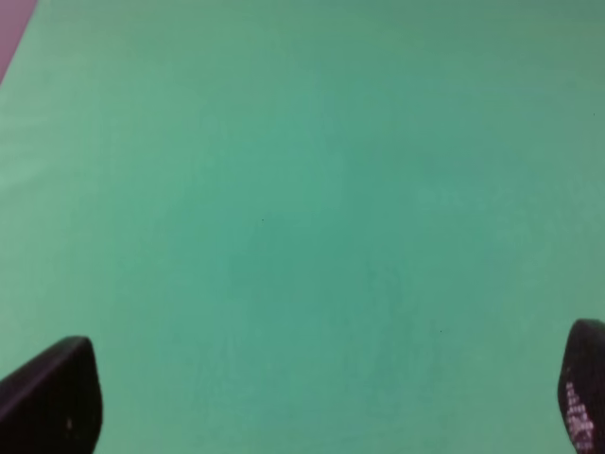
The distance from the camera to the point at (57, 54) is 47 centimetres.
Measured from the camera, the point at (387, 57) is 49 centimetres away.
The front-to-back separation from the point at (277, 253) back to the point at (133, 73) is 8 centimetres.
